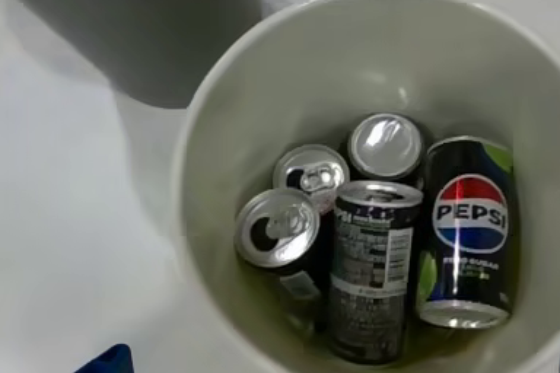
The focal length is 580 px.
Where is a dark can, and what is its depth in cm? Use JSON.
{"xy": [369, 271], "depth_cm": 33.0}
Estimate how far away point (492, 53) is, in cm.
31.1
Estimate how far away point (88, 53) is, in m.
0.406
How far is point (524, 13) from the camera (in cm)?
54.9
